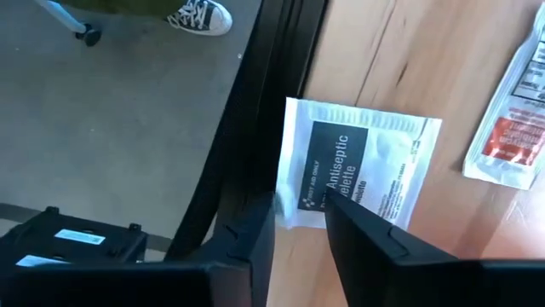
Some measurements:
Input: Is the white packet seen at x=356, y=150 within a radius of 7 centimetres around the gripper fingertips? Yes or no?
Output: Yes
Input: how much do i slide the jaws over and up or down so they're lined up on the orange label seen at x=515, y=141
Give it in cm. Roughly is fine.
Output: 7 centimetres to the right / 3 centimetres up
